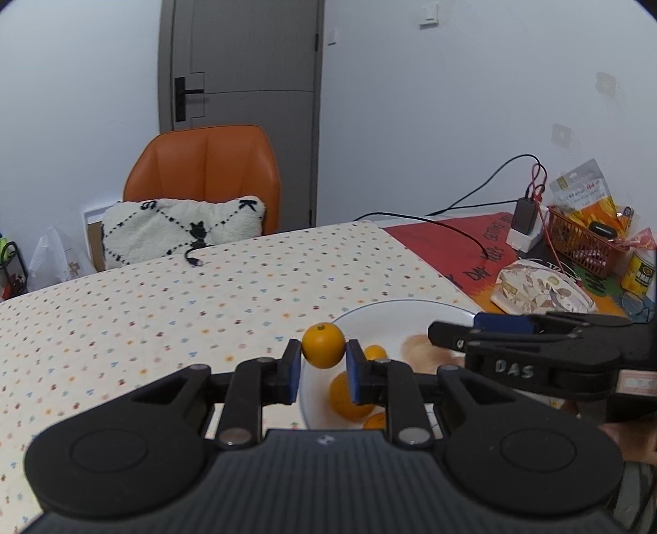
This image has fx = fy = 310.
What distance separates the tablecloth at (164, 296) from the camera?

35 cm

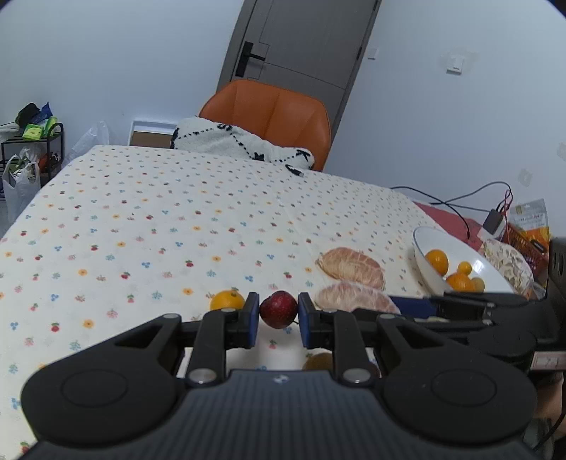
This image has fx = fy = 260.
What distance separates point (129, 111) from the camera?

130 cm

